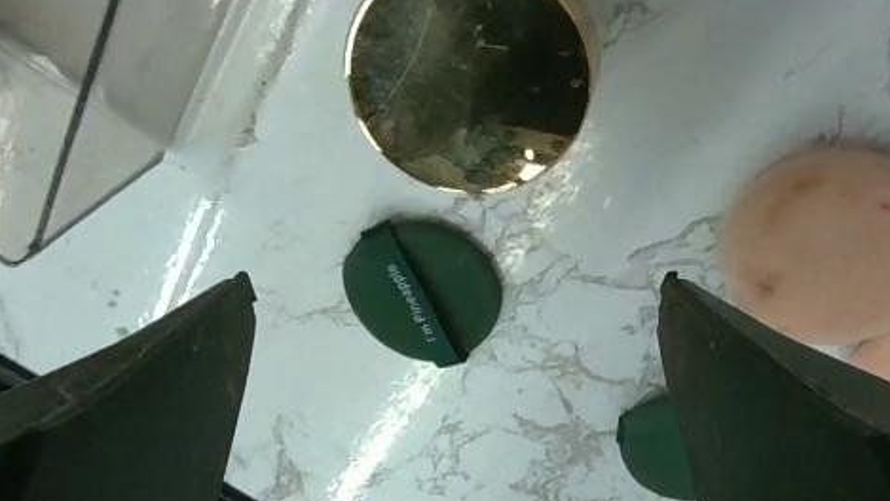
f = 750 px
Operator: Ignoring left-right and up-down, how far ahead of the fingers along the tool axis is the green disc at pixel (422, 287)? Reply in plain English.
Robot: Depth-wise, along the approach, the green disc at pixel (422, 287) lies in front of the fingers by 5.0cm.
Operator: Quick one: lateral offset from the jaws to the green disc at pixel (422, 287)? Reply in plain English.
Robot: I need to move sideways to line up with the green disc at pixel (422, 287), and the move is 1.1cm to the left.
